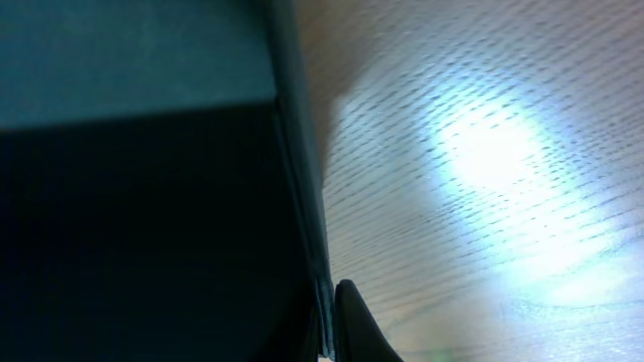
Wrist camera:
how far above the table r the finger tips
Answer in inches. 2.5 inches
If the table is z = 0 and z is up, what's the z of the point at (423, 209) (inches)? 0.0 inches
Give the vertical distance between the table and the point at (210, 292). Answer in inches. 0.7 inches
